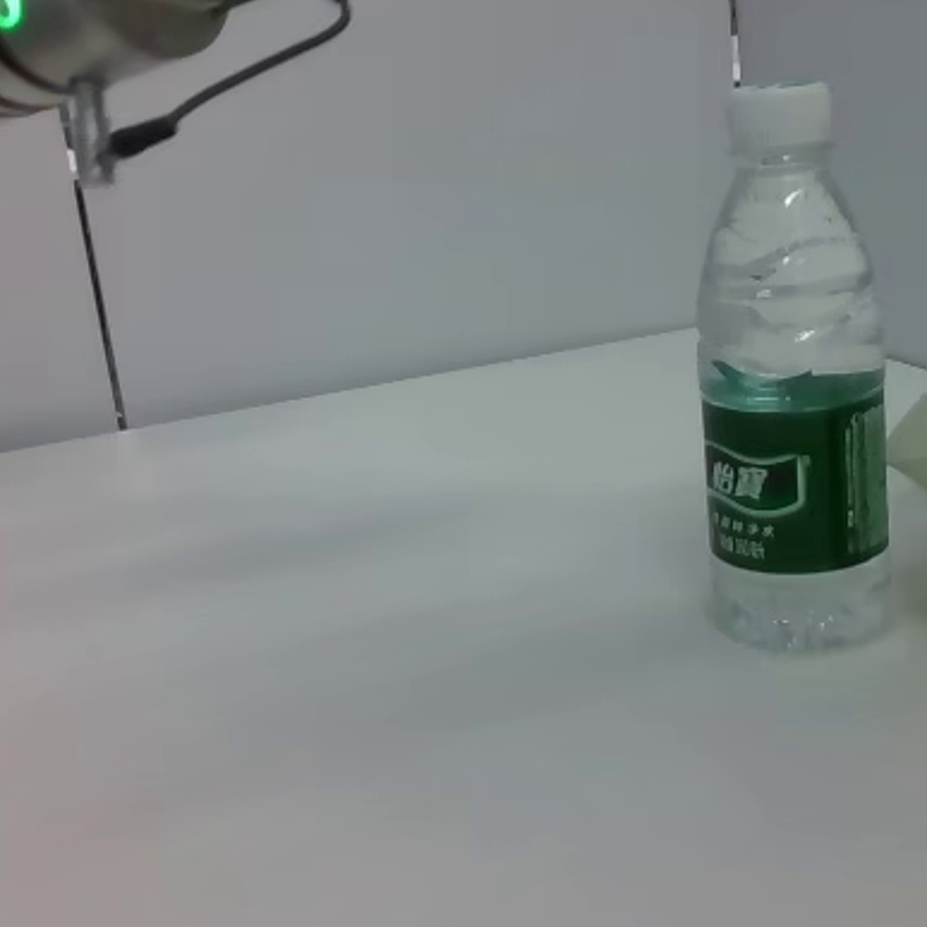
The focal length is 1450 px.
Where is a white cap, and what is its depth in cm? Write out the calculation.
Location: (774, 118)
Edges: (731, 120), (831, 116)
Size in the image = sqrt((831 - 731)^2 + (120 - 116)^2) = 100 px
Real size ≈ 3.0 cm
Depth = focal length * real size / size in the image = 1450 * 3.0 / 100 = 43.5 cm
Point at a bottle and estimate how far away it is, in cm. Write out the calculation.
Location: (791, 322)
Edges: (788, 87), (797, 650)
Size in the image = sqrt((797 - 788)^2 + (650 - 87)^2) = 563 px
Real size ≈ 17.7 cm
Depth = focal length * real size / size in the image = 1450 * 17.7 / 563 = 45.6 cm
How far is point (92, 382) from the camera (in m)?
0.82
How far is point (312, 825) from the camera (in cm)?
39.0
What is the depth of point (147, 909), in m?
0.36
